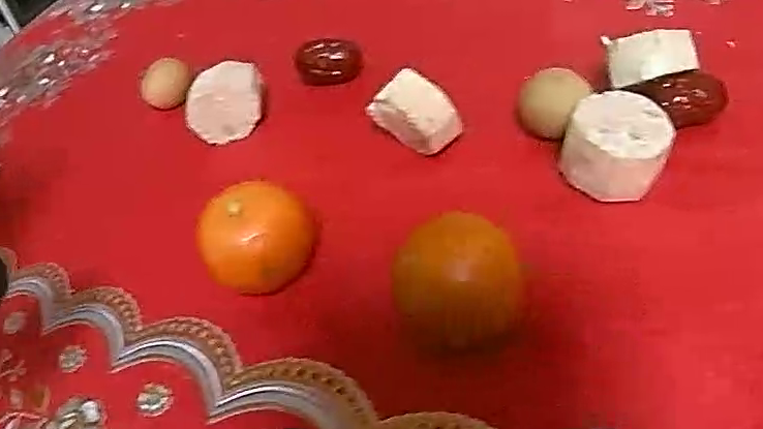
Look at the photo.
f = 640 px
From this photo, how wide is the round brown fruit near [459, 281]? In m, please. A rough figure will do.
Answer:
0.03 meters.
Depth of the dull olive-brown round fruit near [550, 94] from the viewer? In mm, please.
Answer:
198 millimeters.
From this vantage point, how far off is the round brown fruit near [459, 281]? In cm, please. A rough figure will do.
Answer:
15 centimeters.
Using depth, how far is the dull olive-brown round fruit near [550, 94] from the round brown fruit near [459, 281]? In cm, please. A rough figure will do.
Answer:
9 centimeters.
